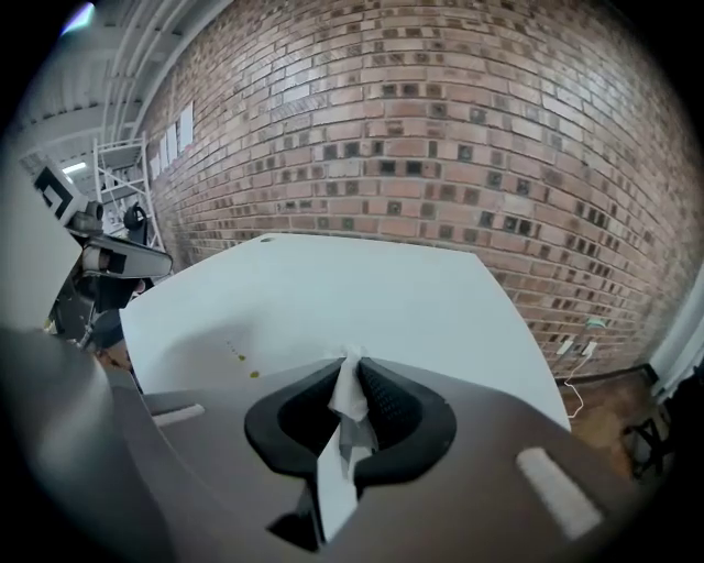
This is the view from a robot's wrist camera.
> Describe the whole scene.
A gripper with black fingers holds a crumpled white piece of thin material over a white tabletop that has a few small yellowish marks. Behind the table is a reddish brick wall, with sheets of paper on it at the left. Robot equipment and a white metal frame stand on the left side.
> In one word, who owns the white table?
Unknown
> Tell me if point column 261, row 220 is farther away than the white tissue at column 351, row 398.
yes
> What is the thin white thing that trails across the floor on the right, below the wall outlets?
It looks like a white cable.
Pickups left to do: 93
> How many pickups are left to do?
93 pickups
